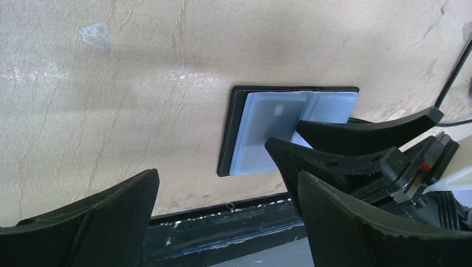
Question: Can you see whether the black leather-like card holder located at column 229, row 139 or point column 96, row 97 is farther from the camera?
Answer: The black leather-like card holder located at column 229, row 139.

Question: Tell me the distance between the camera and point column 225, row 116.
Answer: 22.1 cm.

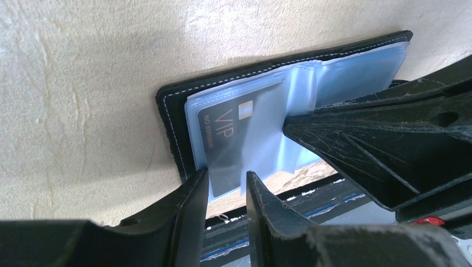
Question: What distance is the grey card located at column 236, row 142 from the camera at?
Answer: 14.2 cm.

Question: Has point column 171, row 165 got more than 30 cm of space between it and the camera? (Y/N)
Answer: N.

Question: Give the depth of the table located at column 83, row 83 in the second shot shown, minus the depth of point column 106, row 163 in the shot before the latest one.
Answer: -10.5 cm.

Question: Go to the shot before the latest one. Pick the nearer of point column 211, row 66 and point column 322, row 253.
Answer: Point column 322, row 253.

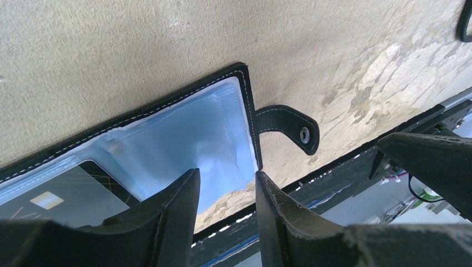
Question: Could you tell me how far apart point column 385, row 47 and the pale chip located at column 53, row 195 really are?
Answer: 23.6 cm.

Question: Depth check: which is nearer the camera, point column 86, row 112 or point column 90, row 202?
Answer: Point column 86, row 112.

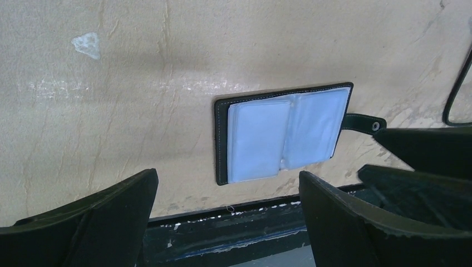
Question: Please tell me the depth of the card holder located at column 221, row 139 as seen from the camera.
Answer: 23.3 cm.

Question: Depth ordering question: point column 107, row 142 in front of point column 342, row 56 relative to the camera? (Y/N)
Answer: Y.

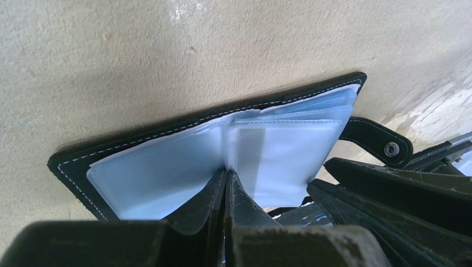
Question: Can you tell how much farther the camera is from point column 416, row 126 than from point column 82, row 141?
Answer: 15.7 cm.

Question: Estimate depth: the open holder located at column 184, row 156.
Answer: 11.6 cm.

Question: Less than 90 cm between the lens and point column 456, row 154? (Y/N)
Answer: Y.

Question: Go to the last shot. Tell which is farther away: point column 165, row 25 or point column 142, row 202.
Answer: Point column 142, row 202.

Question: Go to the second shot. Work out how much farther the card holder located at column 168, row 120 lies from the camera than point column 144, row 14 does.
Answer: 2.9 cm.

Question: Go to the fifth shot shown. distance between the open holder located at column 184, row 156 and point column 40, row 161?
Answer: 5.6 cm.

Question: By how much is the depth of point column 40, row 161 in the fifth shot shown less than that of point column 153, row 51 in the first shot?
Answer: 7.5 cm.

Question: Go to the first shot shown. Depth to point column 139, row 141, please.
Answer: 19.9 cm.

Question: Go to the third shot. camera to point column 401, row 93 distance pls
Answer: 25.2 cm.

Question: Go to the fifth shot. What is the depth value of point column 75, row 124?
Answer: 8.6 cm.

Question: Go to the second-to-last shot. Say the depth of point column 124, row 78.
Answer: 17.9 cm.

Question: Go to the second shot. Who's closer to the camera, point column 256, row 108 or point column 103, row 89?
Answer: Point column 103, row 89.

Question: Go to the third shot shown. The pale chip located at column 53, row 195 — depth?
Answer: 11.3 cm.

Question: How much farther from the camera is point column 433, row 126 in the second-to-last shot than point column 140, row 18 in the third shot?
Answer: 28.6 cm.

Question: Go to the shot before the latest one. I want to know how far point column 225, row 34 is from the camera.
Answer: 18.9 cm.

